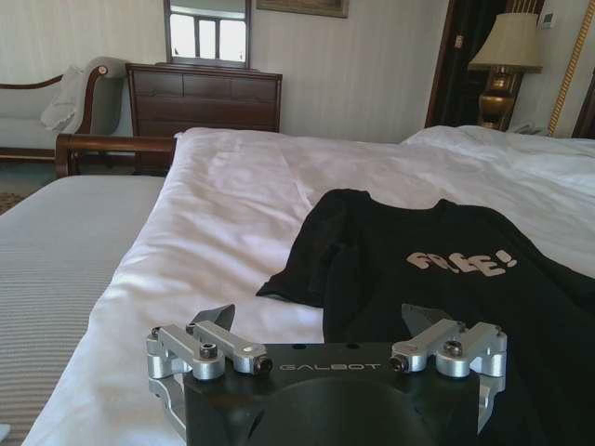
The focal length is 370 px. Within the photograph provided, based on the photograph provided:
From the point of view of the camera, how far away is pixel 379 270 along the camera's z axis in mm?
457

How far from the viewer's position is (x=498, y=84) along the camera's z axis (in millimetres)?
2369

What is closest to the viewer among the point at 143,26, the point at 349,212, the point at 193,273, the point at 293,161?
the point at 193,273

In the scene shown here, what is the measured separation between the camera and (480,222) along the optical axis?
682 millimetres

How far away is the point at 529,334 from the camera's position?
1.237ft

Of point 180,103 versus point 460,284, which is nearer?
point 460,284

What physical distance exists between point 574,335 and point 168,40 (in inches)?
133.42

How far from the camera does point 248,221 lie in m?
0.637

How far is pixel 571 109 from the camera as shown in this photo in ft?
6.924

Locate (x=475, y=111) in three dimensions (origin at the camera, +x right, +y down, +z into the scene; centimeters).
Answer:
(167.9, -110.4, 345.1)

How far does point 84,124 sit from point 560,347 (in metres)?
2.896

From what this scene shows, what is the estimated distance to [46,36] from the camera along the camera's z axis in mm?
2886

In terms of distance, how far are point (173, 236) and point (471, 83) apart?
3614mm

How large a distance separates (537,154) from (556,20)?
166.2 centimetres

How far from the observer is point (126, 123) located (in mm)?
3076

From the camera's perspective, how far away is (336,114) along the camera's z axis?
3530 millimetres

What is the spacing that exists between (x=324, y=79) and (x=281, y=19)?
2.069 ft

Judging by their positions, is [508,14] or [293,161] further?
[508,14]

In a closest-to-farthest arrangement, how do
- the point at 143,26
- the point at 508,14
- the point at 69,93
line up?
the point at 508,14 < the point at 69,93 < the point at 143,26

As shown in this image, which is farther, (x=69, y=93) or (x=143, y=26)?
(x=143, y=26)

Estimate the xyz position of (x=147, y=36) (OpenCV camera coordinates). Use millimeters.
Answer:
(-1249, -1586, 3006)

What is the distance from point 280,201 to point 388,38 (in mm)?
3221

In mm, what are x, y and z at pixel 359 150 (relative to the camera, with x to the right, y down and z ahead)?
(223, -283, 1341)
